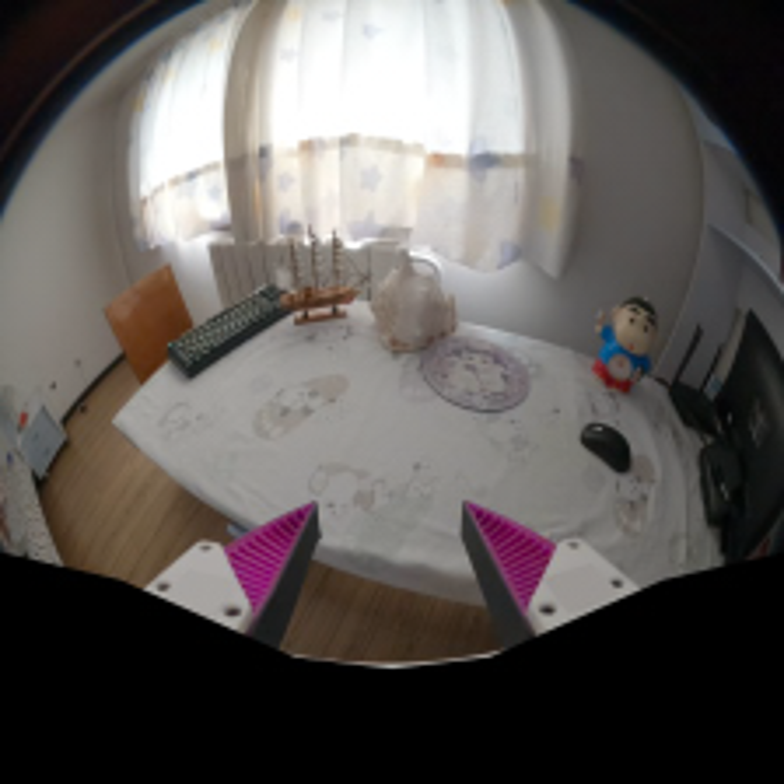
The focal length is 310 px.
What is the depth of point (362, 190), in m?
0.743
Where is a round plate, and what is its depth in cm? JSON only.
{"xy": [477, 376], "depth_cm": 59.8}
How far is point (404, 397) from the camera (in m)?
0.551
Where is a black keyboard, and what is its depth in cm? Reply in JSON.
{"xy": [225, 337], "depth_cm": 60.7}
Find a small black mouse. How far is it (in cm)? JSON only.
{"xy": [607, 446], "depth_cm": 44.0}
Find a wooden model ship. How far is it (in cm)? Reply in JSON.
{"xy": [320, 295], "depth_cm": 67.2}
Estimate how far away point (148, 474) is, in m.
1.170
